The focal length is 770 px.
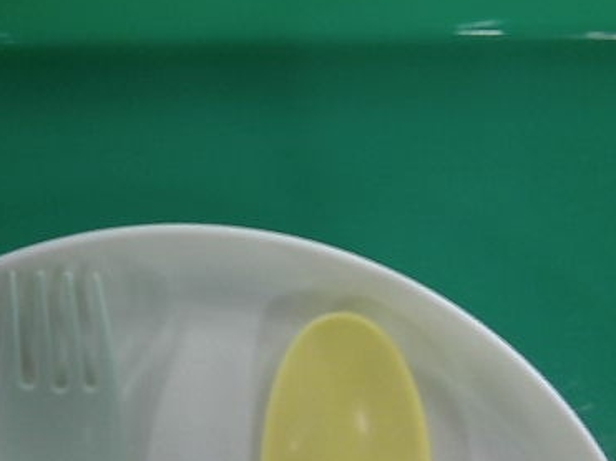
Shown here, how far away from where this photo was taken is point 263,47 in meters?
0.167

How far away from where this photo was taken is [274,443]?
0.148 meters

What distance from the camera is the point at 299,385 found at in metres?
0.150

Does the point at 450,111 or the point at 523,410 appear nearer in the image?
the point at 523,410

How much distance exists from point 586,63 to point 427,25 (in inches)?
1.44

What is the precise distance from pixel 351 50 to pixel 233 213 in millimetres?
43

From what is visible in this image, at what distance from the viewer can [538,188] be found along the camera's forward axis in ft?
0.555

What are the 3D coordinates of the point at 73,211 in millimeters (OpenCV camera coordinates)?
(-50, -4, 163)

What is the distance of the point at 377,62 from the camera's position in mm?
168

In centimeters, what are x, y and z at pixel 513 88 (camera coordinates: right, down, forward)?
(4.4, -3.0, 17.0)

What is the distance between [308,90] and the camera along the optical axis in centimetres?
16.7

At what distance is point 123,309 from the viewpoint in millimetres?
152

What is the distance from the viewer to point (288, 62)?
16.7 centimetres

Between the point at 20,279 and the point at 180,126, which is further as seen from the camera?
the point at 180,126

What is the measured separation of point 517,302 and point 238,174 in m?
0.066

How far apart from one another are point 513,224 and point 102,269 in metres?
0.087

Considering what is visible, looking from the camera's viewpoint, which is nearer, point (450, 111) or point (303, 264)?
point (303, 264)

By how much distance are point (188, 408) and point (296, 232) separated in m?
0.043

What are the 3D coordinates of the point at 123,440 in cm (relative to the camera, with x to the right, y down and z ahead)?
(-3.7, 4.2, 15.2)

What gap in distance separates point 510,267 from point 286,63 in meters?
0.065

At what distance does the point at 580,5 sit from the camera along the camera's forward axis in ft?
0.531
